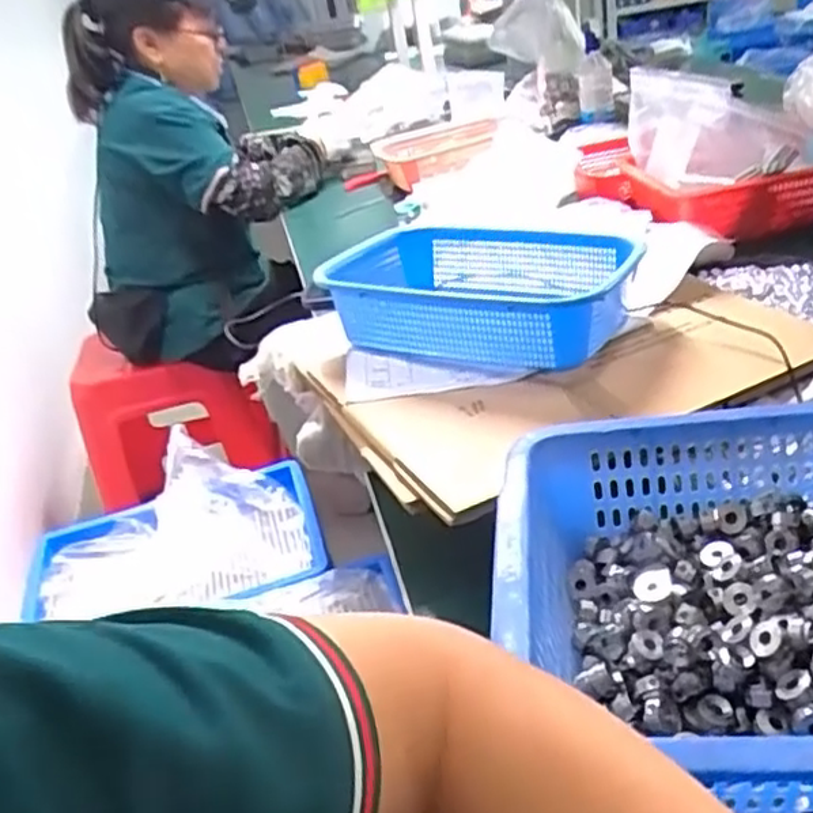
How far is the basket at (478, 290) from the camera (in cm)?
79.2
